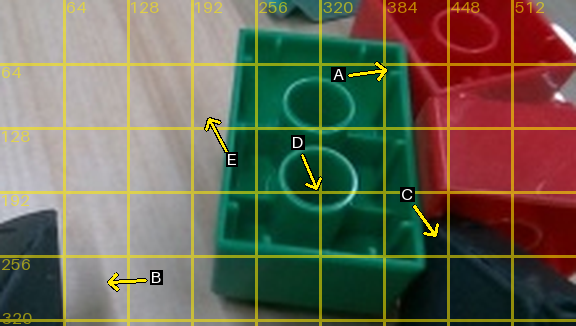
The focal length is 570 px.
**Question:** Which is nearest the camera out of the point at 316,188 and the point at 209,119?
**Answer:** the point at 316,188

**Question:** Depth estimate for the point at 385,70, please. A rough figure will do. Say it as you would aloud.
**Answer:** ten centimetres

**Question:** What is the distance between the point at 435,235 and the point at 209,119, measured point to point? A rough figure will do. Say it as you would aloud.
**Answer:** six centimetres

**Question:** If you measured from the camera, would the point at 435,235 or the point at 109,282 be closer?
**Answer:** the point at 435,235

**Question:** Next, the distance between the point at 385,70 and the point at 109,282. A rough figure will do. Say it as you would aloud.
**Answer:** six centimetres

